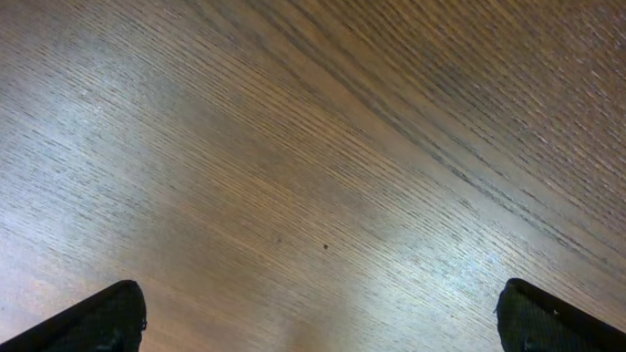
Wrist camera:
extra depth of the point at [224, 339] over the point at [470, 13] = 14.7 cm
true distance the point at [470, 13] to the point at [106, 272] = 26.8 cm
the point at [70, 312] or the point at [504, 121] nearer camera = the point at [70, 312]
the point at [147, 149] z-depth = 18.7 cm
deeper of the point at [106, 272] and the point at [85, 349] = the point at [106, 272]
dist the point at [85, 349] to the point at [504, 121] = 15.4 cm
d(the point at [70, 312], the point at [147, 149]) = 12.4 cm
